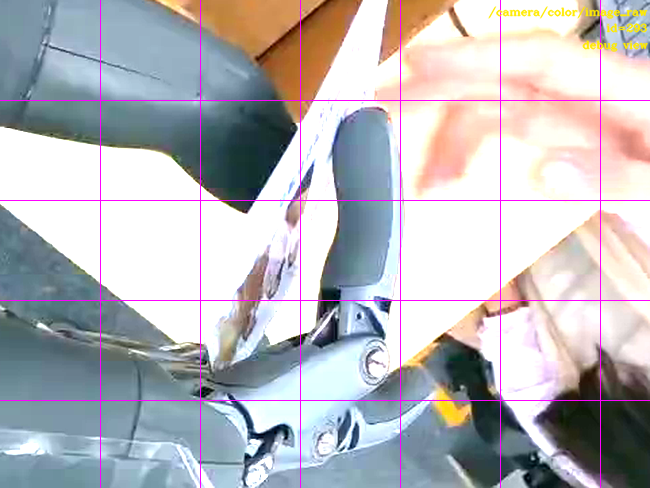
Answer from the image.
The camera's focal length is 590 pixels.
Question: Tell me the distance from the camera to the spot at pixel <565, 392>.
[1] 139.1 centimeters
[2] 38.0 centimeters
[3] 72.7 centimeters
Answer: 3

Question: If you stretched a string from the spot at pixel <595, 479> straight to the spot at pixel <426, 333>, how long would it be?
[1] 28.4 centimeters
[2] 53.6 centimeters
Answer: 1

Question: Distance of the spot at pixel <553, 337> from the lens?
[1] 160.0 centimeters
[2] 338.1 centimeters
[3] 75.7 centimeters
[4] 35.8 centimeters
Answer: 3

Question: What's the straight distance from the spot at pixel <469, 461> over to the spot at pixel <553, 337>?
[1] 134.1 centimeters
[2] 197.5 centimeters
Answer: 2

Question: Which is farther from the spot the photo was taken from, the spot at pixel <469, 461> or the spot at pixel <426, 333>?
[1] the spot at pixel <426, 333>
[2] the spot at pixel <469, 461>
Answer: 2

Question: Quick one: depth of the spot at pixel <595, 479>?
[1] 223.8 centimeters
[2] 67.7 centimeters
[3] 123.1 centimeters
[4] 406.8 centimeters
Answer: 2

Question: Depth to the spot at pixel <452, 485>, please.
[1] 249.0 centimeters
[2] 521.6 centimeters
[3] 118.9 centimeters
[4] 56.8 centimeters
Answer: 1

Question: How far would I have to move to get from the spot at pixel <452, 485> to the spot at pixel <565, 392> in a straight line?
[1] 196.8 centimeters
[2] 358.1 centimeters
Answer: 1

